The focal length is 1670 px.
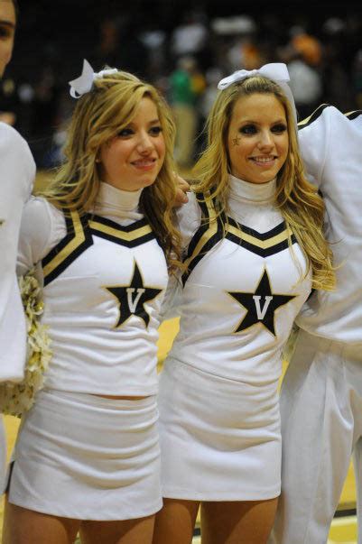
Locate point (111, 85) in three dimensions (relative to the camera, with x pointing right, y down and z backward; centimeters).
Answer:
(-18, -50, -443)

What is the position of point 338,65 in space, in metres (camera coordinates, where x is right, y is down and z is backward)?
(1.89, -2.47, -20.01)

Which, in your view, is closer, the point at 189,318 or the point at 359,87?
the point at 189,318

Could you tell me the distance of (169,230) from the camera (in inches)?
183

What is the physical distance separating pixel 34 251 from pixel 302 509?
1.30m

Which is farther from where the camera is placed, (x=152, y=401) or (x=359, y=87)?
(x=359, y=87)

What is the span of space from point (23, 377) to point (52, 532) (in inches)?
17.9

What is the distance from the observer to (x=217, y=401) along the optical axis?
4.68 meters

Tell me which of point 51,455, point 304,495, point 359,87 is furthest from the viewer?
point 359,87

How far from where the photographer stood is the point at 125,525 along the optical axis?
14.3ft

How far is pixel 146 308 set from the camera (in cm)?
445

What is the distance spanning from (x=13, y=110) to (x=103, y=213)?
567 inches

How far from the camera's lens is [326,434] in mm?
5015

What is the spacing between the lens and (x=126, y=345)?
4321mm

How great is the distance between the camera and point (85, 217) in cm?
438

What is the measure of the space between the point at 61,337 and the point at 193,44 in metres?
18.7

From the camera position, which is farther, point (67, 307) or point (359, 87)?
point (359, 87)

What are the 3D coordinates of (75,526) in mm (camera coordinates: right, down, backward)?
(-273, 658, -4324)

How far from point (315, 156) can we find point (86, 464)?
1298 mm

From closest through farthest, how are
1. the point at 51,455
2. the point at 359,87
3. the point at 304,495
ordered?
1. the point at 51,455
2. the point at 304,495
3. the point at 359,87

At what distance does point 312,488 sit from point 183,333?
0.63 meters

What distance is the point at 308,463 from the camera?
499 cm

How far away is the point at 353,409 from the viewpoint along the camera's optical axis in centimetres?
510
